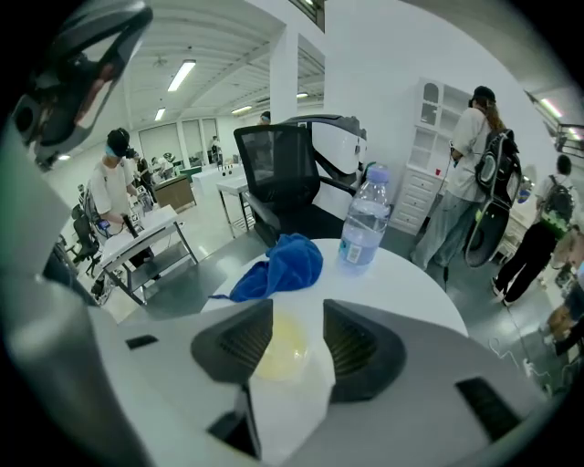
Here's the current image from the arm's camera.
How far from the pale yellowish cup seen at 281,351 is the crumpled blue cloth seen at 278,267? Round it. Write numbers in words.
thirteen centimetres
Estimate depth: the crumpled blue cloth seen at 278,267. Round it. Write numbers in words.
twenty-three centimetres
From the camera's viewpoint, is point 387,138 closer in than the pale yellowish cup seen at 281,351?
no
